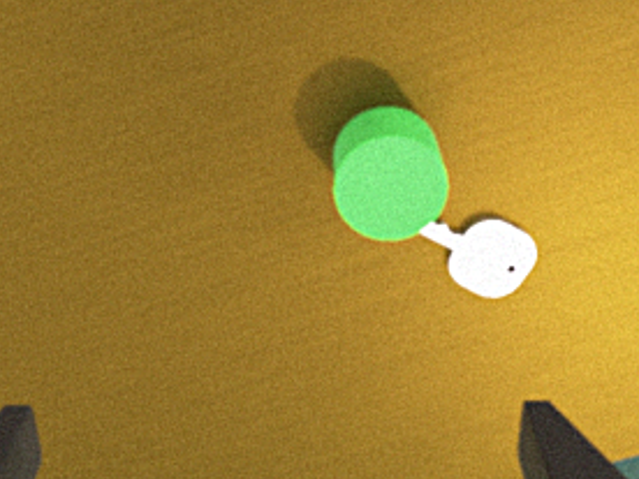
The cylinder at column 387, row 174 lies at roughly 27.7 centimetres from the camera.
The key at column 487, row 253 is at a depth of 31.3 centimetres.
Straight-line distance, the cylinder at column 387, row 174 to the key at column 487, row 253: 5.6 centimetres.
The distance between the lens and the point at column 566, row 188 is 30.6 centimetres.
